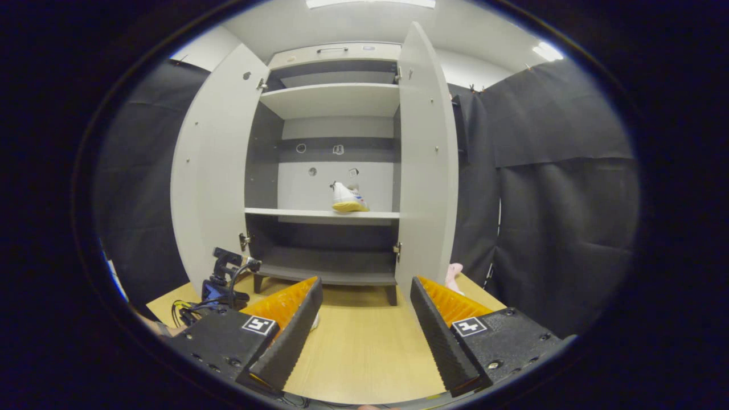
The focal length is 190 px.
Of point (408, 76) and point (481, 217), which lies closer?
point (408, 76)

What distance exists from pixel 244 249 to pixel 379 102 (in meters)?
0.729

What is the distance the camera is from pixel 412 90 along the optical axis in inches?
12.73

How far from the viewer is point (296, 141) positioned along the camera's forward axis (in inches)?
27.95

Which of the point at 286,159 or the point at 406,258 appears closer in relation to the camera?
the point at 406,258

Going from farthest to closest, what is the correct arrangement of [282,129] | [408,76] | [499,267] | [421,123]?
1. [499,267]
2. [282,129]
3. [408,76]
4. [421,123]

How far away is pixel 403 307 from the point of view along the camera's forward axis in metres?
0.495

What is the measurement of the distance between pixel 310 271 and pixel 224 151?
0.463 meters

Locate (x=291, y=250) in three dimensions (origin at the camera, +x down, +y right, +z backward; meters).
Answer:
(0.182, -0.298, -0.667)

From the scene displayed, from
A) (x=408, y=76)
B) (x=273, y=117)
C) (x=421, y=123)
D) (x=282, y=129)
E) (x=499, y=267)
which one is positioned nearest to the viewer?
(x=421, y=123)

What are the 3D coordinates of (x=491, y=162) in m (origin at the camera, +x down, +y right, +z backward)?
(-0.350, 0.819, -0.948)

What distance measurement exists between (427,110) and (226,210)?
532 millimetres

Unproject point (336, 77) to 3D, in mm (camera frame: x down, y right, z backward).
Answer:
(-622, -125, -558)

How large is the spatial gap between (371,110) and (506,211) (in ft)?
3.385

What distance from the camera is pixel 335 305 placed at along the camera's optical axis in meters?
0.499

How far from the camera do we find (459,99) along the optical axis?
92.8cm

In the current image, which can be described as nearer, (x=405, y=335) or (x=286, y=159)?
(x=405, y=335)

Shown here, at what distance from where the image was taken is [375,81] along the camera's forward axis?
0.593m

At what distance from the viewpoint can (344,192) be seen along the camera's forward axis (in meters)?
0.446

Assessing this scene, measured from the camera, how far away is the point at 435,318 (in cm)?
8.1

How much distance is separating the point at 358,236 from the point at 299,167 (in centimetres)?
41.6

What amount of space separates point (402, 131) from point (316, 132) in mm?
435

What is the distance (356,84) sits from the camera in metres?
0.453
